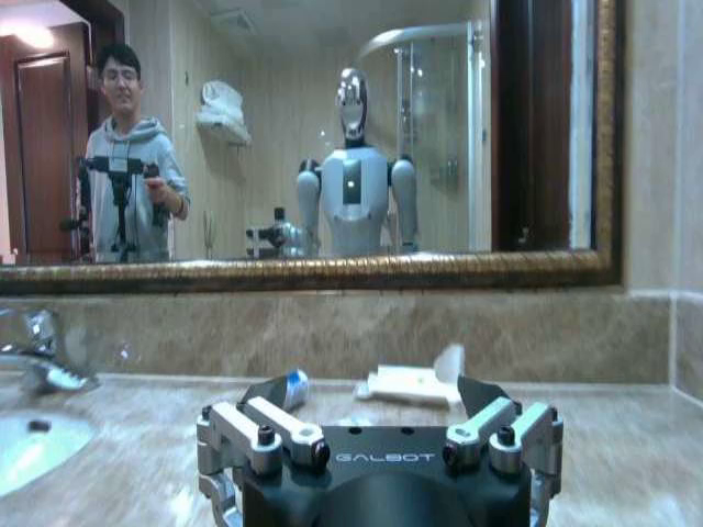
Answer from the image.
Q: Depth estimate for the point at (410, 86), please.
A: Approximately 1526 mm.
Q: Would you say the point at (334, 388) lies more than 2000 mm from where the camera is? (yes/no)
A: no
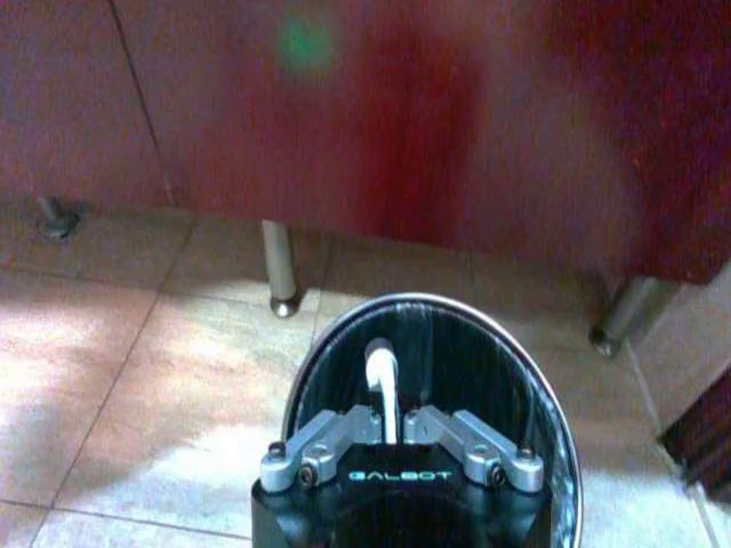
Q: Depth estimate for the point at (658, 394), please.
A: Approximately 604 mm.
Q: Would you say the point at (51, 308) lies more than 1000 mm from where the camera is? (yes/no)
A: no
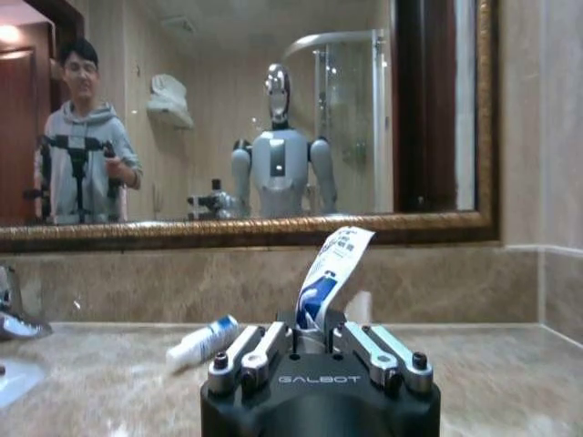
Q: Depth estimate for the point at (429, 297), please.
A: Approximately 622 mm.
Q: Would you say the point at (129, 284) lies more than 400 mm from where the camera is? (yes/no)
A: yes
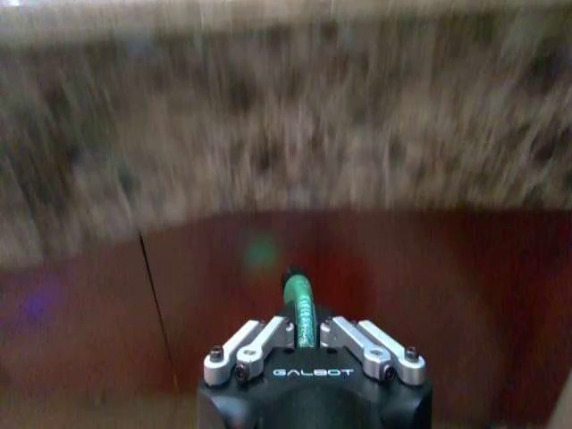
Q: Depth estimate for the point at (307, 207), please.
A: Approximately 423 mm.
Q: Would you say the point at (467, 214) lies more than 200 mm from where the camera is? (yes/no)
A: yes
